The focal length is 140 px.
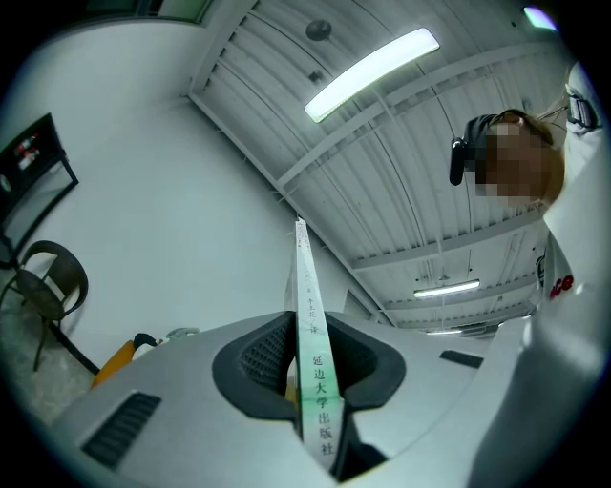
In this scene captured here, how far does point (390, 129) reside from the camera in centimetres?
124.4

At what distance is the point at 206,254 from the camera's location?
1.303 meters

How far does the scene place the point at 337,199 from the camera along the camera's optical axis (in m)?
2.148

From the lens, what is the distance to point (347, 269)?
300.8 cm

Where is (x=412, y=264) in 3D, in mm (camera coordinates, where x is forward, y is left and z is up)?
(2384, -2017, -476)

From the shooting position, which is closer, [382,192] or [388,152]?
[388,152]

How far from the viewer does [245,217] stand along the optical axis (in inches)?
69.70

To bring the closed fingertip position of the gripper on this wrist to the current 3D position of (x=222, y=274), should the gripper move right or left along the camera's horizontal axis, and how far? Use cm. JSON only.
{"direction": "left", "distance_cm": 87.3}

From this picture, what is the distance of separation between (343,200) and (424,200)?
1.164 meters

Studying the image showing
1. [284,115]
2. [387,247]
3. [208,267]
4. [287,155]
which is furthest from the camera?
[387,247]

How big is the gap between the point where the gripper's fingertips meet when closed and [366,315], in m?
4.154

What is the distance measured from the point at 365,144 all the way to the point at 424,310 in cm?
423.5

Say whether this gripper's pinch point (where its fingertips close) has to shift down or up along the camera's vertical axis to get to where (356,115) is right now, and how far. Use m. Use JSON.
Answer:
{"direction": "up", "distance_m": 1.307}

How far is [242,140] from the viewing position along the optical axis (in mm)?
1814

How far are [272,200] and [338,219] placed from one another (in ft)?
3.661

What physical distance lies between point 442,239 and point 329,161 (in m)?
2.116

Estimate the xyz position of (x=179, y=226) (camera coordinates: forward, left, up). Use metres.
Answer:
(1.168, 1.273, 0.132)

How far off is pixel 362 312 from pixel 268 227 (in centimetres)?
310.9

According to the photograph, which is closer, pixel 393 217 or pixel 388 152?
pixel 388 152

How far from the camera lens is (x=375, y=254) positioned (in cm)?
257.9

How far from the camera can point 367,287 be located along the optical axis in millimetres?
3024

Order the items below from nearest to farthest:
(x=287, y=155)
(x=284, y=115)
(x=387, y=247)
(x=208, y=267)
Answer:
(x=208, y=267)
(x=284, y=115)
(x=287, y=155)
(x=387, y=247)

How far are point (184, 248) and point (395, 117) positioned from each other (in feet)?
8.372

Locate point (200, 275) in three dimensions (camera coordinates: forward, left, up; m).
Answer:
(1.192, 1.016, -0.351)

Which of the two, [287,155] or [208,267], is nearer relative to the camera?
[208,267]

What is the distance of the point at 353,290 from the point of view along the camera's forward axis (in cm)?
299.9

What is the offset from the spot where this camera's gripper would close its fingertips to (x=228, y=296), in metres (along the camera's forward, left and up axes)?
(1.207, 0.804, -0.533)
